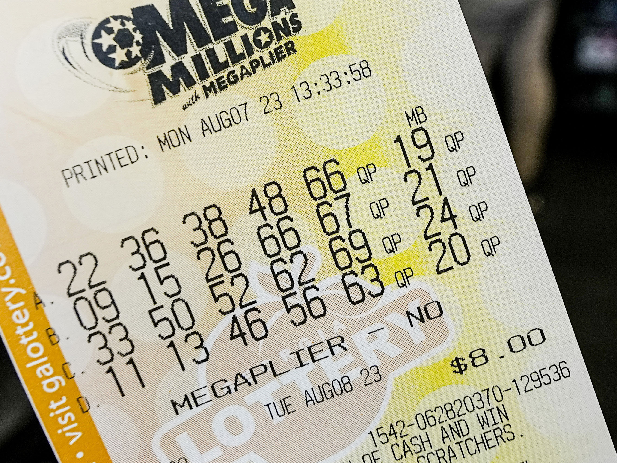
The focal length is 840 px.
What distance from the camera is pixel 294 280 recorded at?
45 centimetres

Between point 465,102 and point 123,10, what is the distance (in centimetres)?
18

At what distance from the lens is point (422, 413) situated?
0.47 metres

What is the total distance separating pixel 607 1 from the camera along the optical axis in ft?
13.4

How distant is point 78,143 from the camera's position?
1.37 feet

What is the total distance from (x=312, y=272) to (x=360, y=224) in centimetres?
4

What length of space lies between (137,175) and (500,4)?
2.56 meters

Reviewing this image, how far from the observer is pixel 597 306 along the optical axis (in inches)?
120

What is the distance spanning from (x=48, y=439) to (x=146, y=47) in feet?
0.61

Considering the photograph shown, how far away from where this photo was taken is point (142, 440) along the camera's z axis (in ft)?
1.49

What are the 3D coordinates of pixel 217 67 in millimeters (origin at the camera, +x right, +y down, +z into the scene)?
(-46, -83, 417)

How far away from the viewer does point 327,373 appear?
0.46m

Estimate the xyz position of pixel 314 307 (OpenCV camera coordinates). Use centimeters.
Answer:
(0, 4, 45)

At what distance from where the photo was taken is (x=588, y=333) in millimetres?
2839

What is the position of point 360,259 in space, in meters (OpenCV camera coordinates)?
(0.03, 0.01, 0.45)

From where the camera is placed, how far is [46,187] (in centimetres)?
42

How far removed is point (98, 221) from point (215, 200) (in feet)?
0.19

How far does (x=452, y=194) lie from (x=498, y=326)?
8cm
